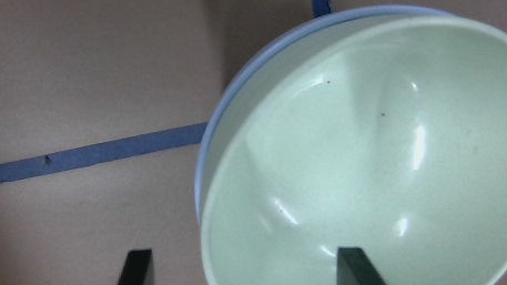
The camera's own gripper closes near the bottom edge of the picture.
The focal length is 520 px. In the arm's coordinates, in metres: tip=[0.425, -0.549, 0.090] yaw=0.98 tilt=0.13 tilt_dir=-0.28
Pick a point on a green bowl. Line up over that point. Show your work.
Green bowl: at (395, 136)
Going straight down, the gripper lands at: (227, 188)
Gap right in the picture ≈ 0.079 m
Gap up in the picture ≈ 0.015 m
Picture right, in the arm's axes = (cos(yaw), sin(yaw)) = (cos(0.98), sin(0.98)) = (0.557, 0.830)
Picture up, in the arm's axes = (-sin(yaw), cos(yaw)) = (-0.830, 0.557)
Move = gap right * picture right + gap up * picture up = 0.079 * (0.557, 0.830) + 0.015 * (-0.830, 0.557) = (0.032, 0.074) m
Goal = tip + move = (0.425, -0.549) + (0.032, 0.074) = (0.457, -0.475) m
Distance to move = sqrt(0.032^2 + 0.074^2) = 0.081 m
Lined up before the move (within 0.02 m)? 0.081 >= 0.02, so no
